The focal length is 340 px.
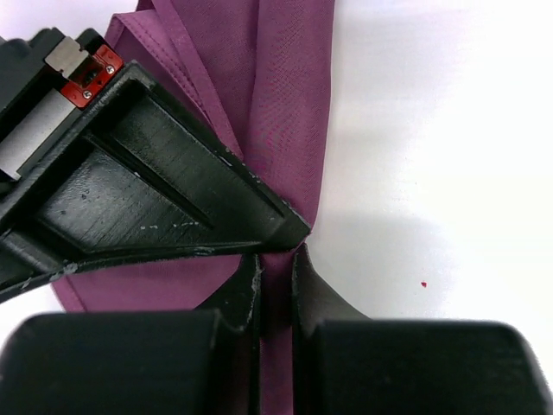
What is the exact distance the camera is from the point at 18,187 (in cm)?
9.1

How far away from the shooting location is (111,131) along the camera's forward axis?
10.5 cm

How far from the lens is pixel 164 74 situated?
0.16m

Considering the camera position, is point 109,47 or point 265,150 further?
point 265,150

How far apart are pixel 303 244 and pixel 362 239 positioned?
0.03 metres

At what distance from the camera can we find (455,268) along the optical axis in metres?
0.13

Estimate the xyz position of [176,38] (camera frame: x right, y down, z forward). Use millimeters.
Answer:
(-50, -81, 159)

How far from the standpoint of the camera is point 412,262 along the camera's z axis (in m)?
0.14

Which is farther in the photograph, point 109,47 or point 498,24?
point 498,24

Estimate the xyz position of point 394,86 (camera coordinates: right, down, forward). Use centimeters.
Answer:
(4.8, -5.2, 14.3)

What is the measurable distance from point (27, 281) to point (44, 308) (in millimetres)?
164

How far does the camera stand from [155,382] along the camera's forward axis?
0.103ft

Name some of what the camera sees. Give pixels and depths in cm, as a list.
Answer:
- napkin (289,104): 13.3 cm

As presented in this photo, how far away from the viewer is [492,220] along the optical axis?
12.8 centimetres

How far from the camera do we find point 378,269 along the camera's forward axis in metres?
0.14

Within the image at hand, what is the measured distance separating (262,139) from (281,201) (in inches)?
1.14
